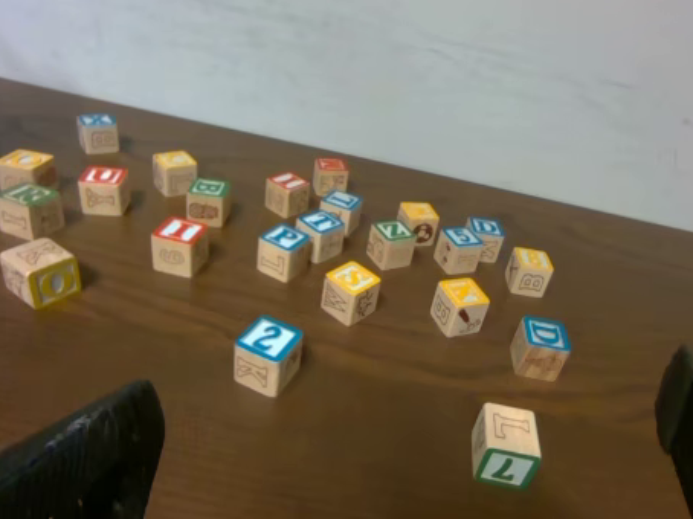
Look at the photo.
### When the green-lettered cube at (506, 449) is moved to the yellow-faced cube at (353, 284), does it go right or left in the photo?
Left

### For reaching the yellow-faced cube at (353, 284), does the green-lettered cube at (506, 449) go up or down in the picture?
Up

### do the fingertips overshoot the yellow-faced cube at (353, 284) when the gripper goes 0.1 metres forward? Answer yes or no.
No

